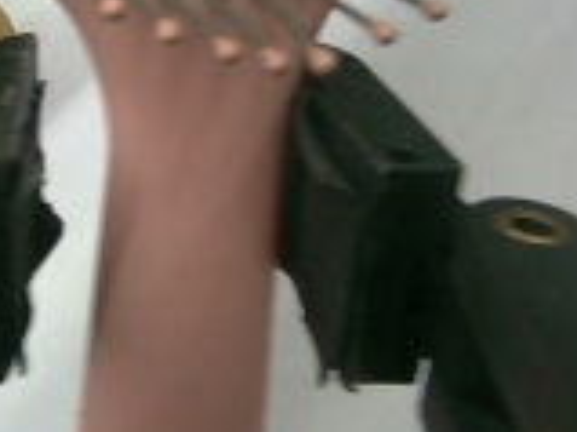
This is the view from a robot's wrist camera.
Can you tell how far the brush handle at (186, 284) is from the camera? Answer: approx. 9.1 cm
Can you tell how far the spot at pixel (292, 117) is from the camera? Answer: approx. 9.5 cm
Can you tell how far the spot at pixel (5, 422) is from the camera? Answer: approx. 19.2 cm
Can you tell how far the spot at pixel (226, 208) is from the camera? Answer: approx. 9.2 cm
